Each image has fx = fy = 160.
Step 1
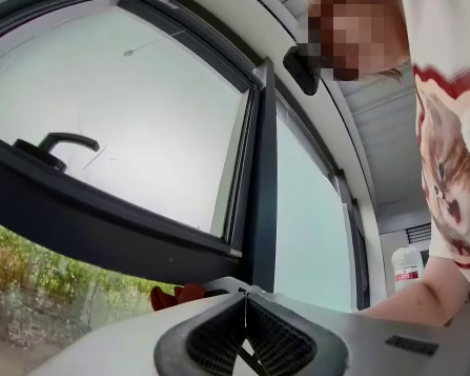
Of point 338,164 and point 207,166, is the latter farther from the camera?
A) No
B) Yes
A) No

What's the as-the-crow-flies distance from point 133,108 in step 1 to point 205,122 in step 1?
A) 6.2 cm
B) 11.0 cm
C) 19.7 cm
C) 19.7 cm

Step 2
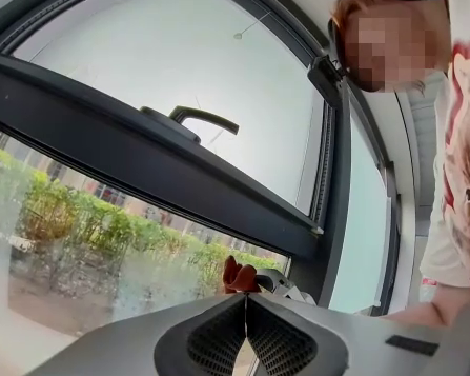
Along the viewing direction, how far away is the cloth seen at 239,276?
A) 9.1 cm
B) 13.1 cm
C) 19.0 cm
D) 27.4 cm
D) 27.4 cm

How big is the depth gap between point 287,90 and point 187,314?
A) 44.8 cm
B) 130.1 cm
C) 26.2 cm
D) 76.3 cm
A) 44.8 cm

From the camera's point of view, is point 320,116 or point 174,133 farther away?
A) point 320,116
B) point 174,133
A) point 320,116

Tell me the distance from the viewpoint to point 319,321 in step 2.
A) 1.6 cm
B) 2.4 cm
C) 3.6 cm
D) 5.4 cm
D) 5.4 cm

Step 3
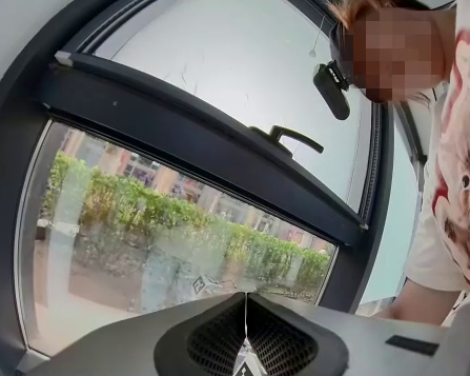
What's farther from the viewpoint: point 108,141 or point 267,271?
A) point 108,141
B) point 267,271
B) point 267,271

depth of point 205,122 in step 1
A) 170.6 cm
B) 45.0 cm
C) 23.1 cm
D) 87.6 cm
B) 45.0 cm

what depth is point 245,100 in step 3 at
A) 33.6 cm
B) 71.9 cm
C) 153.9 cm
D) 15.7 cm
A) 33.6 cm

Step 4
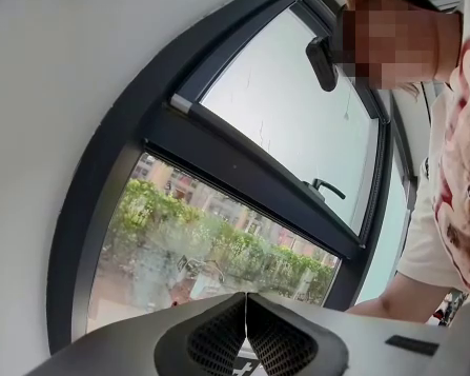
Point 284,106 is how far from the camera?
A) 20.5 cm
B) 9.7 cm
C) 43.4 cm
C) 43.4 cm

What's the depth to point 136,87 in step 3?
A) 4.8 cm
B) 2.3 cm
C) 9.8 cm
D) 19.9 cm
D) 19.9 cm

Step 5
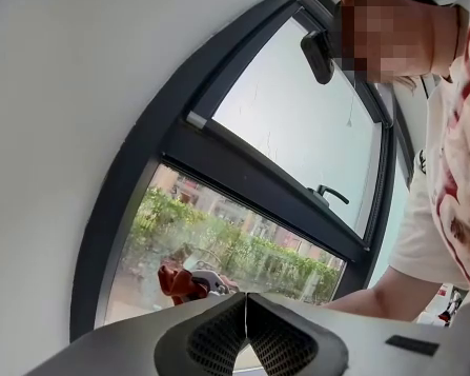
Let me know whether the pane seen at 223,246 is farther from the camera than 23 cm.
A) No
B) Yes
B) Yes

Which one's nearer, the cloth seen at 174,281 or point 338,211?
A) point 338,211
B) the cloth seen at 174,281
B) the cloth seen at 174,281

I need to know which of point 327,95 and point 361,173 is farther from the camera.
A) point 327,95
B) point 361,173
B) point 361,173

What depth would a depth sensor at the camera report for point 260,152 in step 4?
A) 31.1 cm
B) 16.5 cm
A) 31.1 cm

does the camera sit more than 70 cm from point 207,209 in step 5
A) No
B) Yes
A) No

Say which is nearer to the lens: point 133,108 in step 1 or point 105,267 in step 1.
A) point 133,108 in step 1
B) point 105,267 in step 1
B) point 105,267 in step 1

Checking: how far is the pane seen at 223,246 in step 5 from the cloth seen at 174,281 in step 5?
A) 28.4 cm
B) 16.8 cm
B) 16.8 cm

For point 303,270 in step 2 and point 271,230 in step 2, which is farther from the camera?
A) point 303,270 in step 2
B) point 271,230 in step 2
A) point 303,270 in step 2

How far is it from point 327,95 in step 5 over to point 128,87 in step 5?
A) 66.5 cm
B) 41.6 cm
A) 66.5 cm

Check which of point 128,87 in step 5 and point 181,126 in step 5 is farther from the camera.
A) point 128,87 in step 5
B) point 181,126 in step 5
B) point 181,126 in step 5

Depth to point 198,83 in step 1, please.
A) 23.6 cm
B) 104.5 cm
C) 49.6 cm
C) 49.6 cm

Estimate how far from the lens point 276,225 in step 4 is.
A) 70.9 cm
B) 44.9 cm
B) 44.9 cm

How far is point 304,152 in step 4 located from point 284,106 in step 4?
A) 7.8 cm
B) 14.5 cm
B) 14.5 cm

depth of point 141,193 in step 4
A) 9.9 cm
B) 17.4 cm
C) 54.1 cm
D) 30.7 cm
D) 30.7 cm

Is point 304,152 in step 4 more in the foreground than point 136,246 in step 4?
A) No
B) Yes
A) No

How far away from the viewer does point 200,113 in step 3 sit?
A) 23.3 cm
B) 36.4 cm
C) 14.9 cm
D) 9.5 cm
A) 23.3 cm

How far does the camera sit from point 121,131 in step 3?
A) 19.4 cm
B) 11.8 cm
A) 19.4 cm

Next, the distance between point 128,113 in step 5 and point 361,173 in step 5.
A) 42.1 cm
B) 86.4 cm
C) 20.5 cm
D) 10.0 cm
B) 86.4 cm

